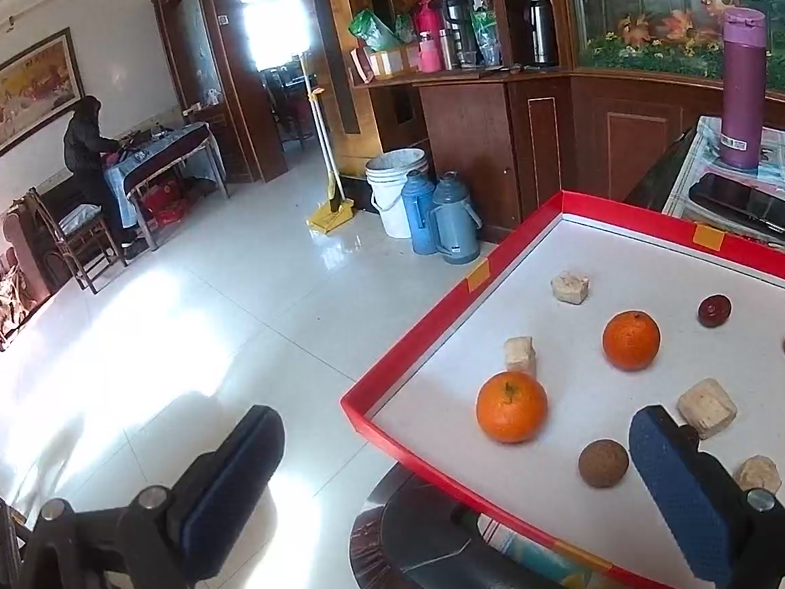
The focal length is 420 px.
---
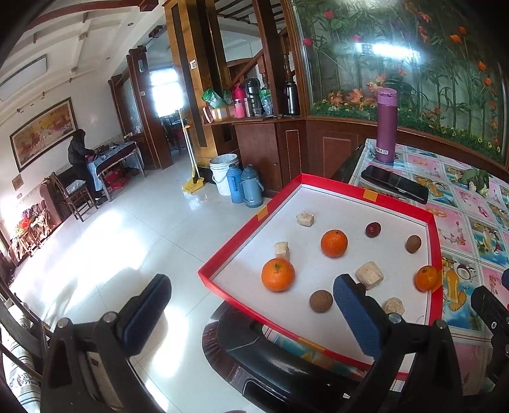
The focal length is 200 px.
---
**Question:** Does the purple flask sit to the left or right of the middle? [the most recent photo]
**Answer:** Right.

